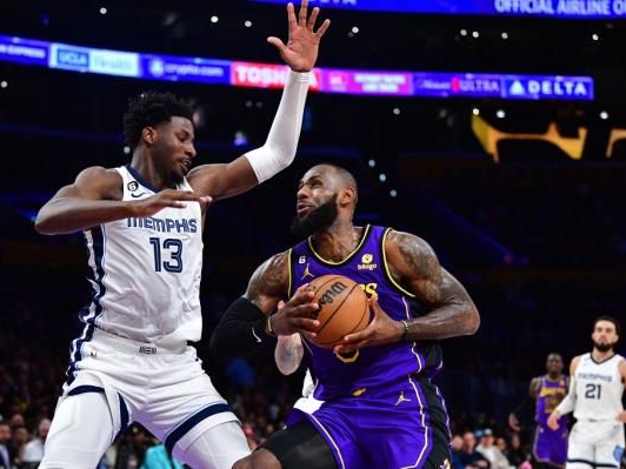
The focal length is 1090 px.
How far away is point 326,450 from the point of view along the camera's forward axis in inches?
209

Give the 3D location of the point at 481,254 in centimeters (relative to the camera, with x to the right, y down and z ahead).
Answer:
(444, 53, 2866)

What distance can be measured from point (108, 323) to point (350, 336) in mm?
1175

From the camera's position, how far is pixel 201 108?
34.2 m

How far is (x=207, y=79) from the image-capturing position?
2802 centimetres

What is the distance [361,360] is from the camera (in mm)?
5525

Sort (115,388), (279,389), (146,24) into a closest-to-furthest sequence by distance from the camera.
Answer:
(115,388), (279,389), (146,24)

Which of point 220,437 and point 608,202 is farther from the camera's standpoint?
point 608,202

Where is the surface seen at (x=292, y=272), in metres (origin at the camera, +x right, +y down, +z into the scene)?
(-0.11, 0.20, 5.77)

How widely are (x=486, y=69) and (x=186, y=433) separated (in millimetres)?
27167

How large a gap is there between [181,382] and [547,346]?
20.3m

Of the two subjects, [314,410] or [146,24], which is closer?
[314,410]

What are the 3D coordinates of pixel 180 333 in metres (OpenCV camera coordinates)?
(-0.65, 0.48, 5.32)

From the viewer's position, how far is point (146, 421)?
532 centimetres

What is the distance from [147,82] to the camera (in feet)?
92.0

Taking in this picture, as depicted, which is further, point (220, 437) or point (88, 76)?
point (88, 76)

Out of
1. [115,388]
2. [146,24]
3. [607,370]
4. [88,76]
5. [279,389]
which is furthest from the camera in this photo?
[146,24]

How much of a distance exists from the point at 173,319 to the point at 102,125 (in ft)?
91.8

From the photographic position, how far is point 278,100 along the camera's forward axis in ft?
99.0

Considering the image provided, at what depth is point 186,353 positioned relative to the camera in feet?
17.8

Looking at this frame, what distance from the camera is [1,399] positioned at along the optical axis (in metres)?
15.8

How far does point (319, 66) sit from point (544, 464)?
18.0 meters

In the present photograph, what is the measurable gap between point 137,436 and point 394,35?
69.7ft
